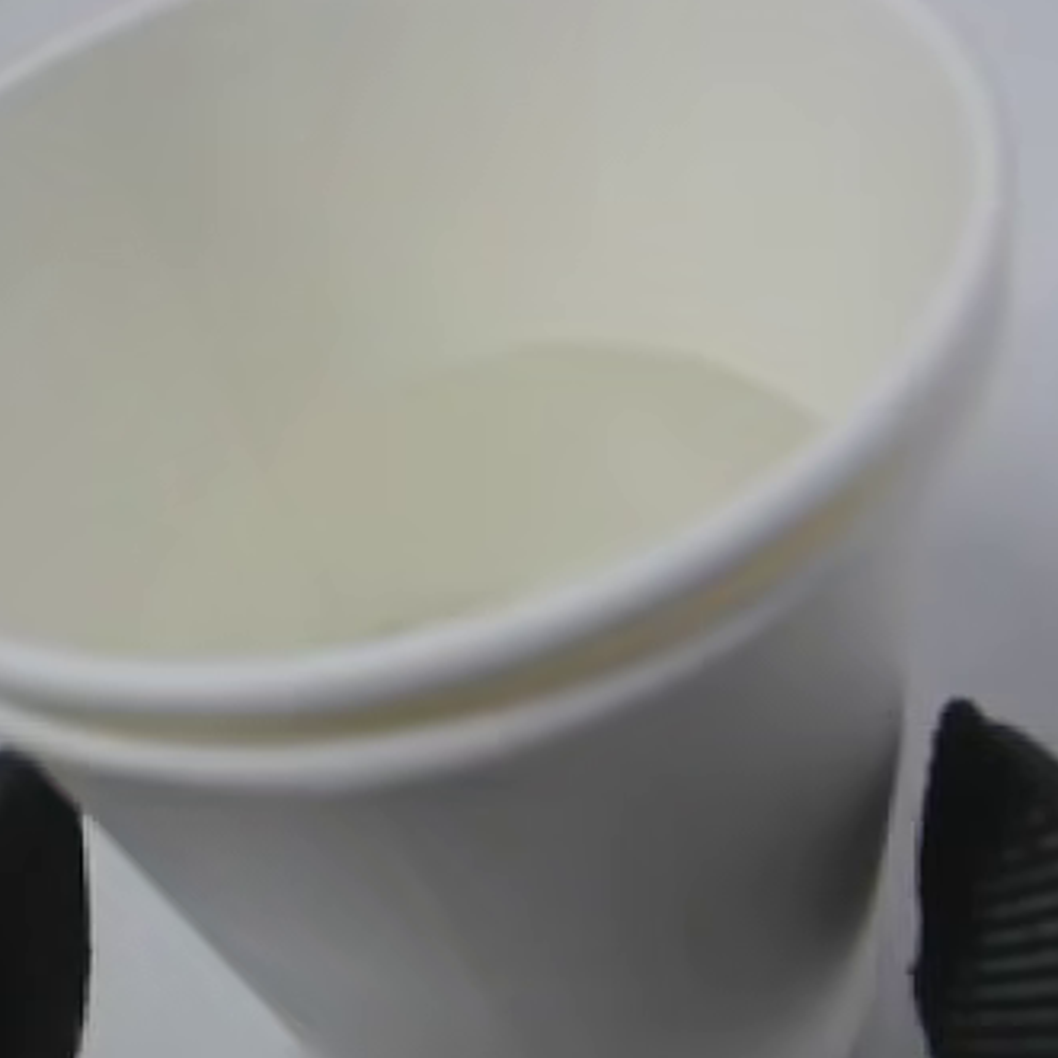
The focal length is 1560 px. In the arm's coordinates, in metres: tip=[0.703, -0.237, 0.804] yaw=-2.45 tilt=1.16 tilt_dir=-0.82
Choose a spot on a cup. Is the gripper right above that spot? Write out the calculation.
Cup: pixel (375, 413)
Spot straight below the gripper: (541, 1022)
Gap right in the image ≈ -0.009 m
Gap up in the image ≈ 0.036 m
Image right, in the arm's axes = (cos(yaw), sin(yaw)) = (cos(-2.45), sin(-2.45)) = (-0.770, -0.638)
Image up, in the arm's axes = (-sin(yaw), cos(yaw)) = (0.638, -0.770)
Move = gap right * image right + gap up * image up = -0.009 * (-0.770, -0.638) + 0.036 * (0.638, -0.770) = (0.030, -0.022) m
Target = tip + move = (0.703, -0.237) + (0.030, -0.022) = (0.733, -0.259) m
Distance to move = sqrt(0.030^2 + (-0.022)^2) = 0.037 m
Lined up (within 0.02 m)? 0.037 >= 0.02, so no
